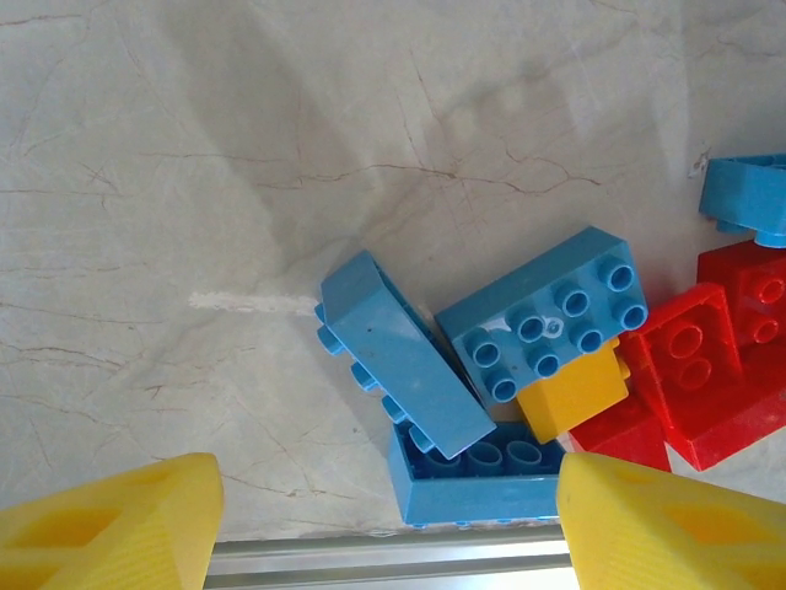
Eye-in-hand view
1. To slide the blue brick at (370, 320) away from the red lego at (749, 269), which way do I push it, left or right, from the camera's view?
Left
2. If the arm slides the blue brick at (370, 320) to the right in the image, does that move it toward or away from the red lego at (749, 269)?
Toward
